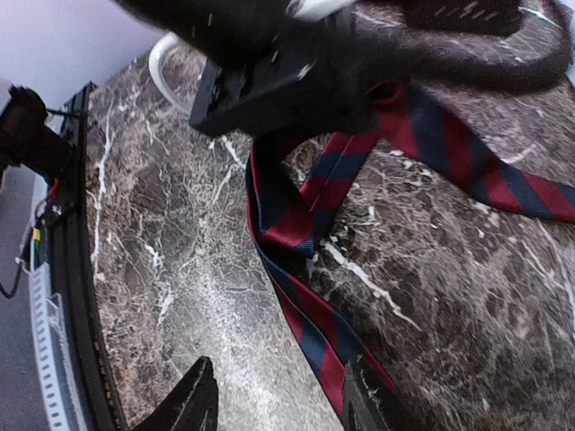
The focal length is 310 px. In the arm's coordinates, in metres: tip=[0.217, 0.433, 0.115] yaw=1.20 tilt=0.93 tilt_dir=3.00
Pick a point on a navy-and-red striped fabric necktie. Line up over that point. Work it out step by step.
Navy-and-red striped fabric necktie: pixel (290, 219)
Spot straight below the gripper: (325, 363)
Gap right in the image ~ -0.017 m
Gap up in the image ~ 0.096 m
Image right, in the arm's axes = (cos(yaw), sin(yaw)) = (cos(1.20), sin(1.20)) = (0.362, 0.932)
Image up, in the arm's axes = (-sin(yaw), cos(yaw)) = (-0.932, 0.362)
Move = gap right * image right + gap up * image up = -0.017 * (0.362, 0.932) + 0.096 * (-0.932, 0.362) = (-0.096, 0.019) m
Target = tip + move = (0.217, 0.433) + (-0.096, 0.019) = (0.121, 0.452) m
Length of the move = sqrt((-0.096)**2 + 0.019**2) = 0.098 m
Lined up before moving (within 0.02 m)? 0.098 >= 0.02, so no
